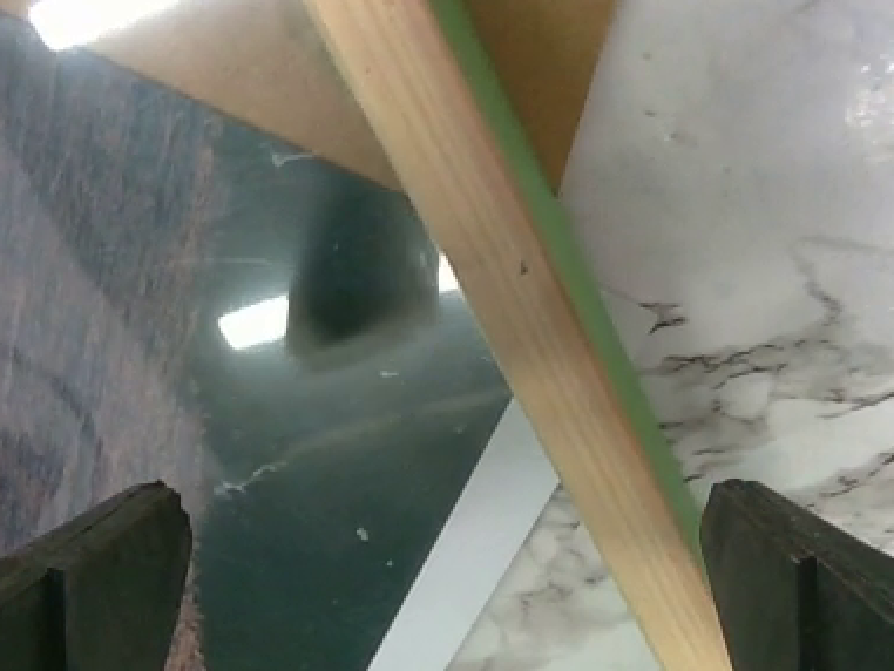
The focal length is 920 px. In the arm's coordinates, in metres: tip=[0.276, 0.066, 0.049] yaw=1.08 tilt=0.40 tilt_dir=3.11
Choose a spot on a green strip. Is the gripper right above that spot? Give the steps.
Green strip: at (625, 385)
Going straight down, the gripper lands at: (482, 400)
Gap right in the picture: about 0.027 m
Gap up in the picture: about 0.012 m
Picture right, in the arm's axes = (cos(yaw), sin(yaw)) = (cos(1.08), sin(1.08)) = (0.471, 0.882)
Picture up, in the arm's axes = (-sin(yaw), cos(yaw)) = (-0.882, 0.471)
Move = gap right * picture right + gap up * picture up = 0.027 * (0.471, 0.882) + 0.012 * (-0.882, 0.471) = (0.002, 0.029) m
Goal = tip + move = (0.276, 0.066) + (0.002, 0.029) = (0.278, 0.095) m
Length of the move = sqrt(0.002^2 + 0.029^2) = 0.029 m
Lined up (within 0.02 m)? 0.029 >= 0.02, so no
